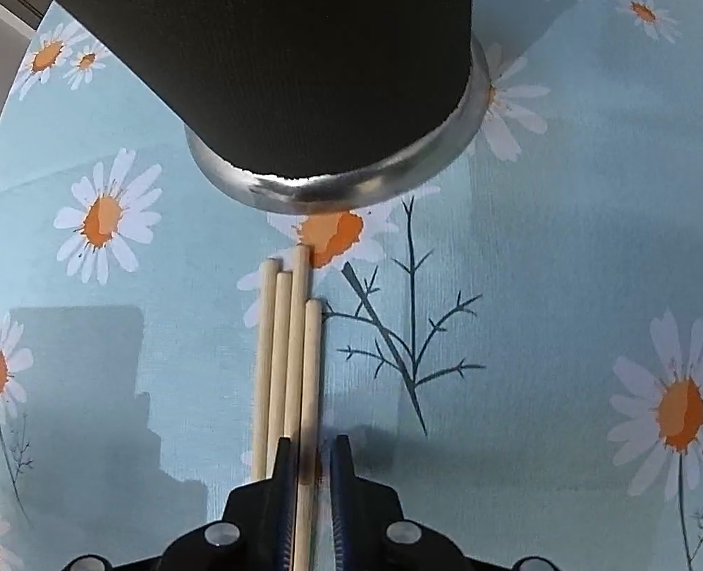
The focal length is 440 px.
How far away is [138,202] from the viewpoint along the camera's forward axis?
160 mm

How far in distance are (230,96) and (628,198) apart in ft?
0.426

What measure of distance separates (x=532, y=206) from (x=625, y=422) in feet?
0.249

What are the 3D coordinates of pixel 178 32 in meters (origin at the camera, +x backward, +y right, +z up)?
(-0.071, -0.032, 0.052)

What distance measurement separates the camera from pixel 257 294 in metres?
0.142

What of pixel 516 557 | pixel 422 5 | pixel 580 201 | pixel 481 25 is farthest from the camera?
pixel 481 25

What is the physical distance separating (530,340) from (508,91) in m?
0.091

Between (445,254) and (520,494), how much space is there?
0.257ft

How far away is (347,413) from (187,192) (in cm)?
10.2

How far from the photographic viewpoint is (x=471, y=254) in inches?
5.23

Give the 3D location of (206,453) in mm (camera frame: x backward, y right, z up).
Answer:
(-134, -49, -57)

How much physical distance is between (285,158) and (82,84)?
159 millimetres

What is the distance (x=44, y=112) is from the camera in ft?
0.623

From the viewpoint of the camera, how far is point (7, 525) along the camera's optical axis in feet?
0.468

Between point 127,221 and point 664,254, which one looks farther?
point 127,221

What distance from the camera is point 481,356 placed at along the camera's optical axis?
0.126 m

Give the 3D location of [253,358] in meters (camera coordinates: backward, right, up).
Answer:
(-0.138, -0.032, -0.024)

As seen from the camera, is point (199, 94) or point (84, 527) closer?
point (199, 94)

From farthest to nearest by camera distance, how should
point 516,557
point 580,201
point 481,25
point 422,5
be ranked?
1. point 481,25
2. point 580,201
3. point 516,557
4. point 422,5

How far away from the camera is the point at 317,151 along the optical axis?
122mm

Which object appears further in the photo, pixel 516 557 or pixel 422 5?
pixel 516 557

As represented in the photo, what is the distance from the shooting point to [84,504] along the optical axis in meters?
0.138

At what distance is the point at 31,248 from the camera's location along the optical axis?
169 mm
